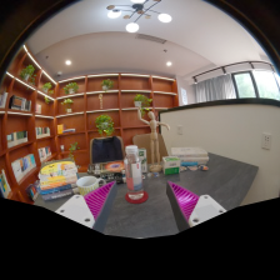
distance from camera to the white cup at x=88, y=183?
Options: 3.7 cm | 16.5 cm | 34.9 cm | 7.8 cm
34.9 cm
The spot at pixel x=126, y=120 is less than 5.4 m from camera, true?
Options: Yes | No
Yes
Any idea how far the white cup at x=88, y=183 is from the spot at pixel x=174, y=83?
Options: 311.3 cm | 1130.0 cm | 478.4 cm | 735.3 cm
311.3 cm
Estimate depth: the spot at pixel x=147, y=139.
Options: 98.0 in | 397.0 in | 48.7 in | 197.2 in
48.7 in
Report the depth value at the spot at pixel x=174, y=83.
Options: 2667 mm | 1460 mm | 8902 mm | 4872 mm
2667 mm
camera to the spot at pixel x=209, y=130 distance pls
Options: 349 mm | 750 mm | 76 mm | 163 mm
750 mm
